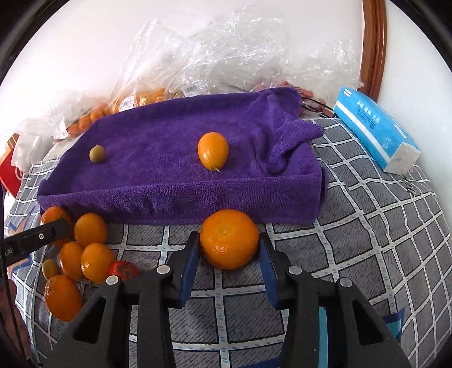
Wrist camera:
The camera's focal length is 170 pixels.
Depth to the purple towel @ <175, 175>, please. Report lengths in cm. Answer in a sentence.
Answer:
The distance from the camera to the purple towel @ <175, 175> is 17.3 centimeters.
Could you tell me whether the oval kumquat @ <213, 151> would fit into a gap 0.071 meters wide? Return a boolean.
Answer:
True
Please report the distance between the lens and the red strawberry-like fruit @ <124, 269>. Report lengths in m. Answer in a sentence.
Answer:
Relative to the camera, the red strawberry-like fruit @ <124, 269> sits at a depth of 0.097 meters.
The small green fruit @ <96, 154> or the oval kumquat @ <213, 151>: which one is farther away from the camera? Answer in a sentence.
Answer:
In terms of distance to the camera, between the small green fruit @ <96, 154> and the oval kumquat @ <213, 151> the larger belongs to the small green fruit.
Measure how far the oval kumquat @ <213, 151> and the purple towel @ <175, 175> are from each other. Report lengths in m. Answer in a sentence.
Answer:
The Euclidean distance from the oval kumquat @ <213, 151> to the purple towel @ <175, 175> measures 0.047 meters.
